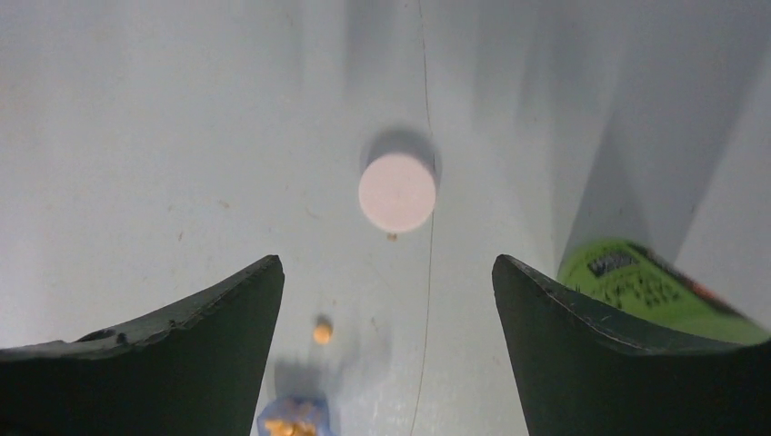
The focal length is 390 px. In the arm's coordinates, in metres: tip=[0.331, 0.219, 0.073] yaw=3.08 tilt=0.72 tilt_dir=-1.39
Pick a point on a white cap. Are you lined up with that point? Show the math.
White cap: at (397, 183)
Going straight down, the gripper lands at: (408, 234)
Offset right in the image ≈ -0.006 m
Offset up in the image ≈ 0.026 m
Image right, in the arm's axes = (cos(yaw), sin(yaw)) = (cos(3.08), sin(3.08)) = (-0.998, 0.062)
Image up, in the arm's axes = (-sin(yaw), cos(yaw)) = (-0.062, -0.998)
Move = offset right * image right + offset up * image up = -0.006 * (-0.998, 0.062) + 0.026 * (-0.062, -0.998) = (0.004, -0.026) m
New position = tip + move = (0.331, 0.219) + (0.004, -0.026) = (0.335, 0.193) m
Distance to move = sqrt(0.004^2 + (-0.026)^2) = 0.026 m
Lined up (within 0.02 m)? 0.026 >= 0.02, so no
